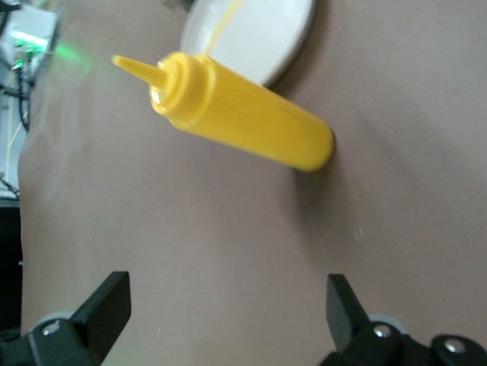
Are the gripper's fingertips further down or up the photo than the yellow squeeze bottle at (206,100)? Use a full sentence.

The gripper's fingertips are further down in the photo.

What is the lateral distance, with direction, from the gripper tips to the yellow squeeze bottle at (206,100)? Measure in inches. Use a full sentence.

For the fingers to line up with the yellow squeeze bottle at (206,100), the hand should shift 0.6 in left.

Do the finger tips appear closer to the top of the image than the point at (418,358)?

Yes.

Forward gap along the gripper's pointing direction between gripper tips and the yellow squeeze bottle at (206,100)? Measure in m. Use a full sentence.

The axial distance from the jaws to the yellow squeeze bottle at (206,100) is 0.034 m.

